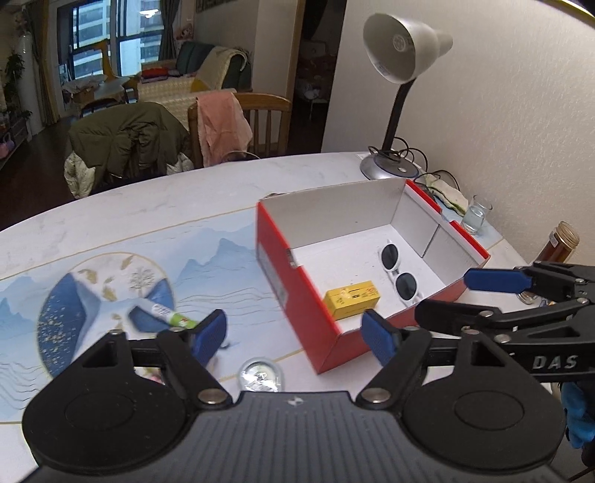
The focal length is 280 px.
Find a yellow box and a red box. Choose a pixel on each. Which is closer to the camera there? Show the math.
Yellow box: pixel (351, 299), depth: about 35.4 cm
Red box: pixel (297, 296), depth: about 30.6 cm
Compare the depths: 30.6 < 35.4
Closer to the camera: red box
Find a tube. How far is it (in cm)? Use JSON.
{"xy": [163, 313], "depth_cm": 32.4}
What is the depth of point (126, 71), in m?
3.178
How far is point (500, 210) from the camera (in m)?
0.614
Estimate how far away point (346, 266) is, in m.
0.439
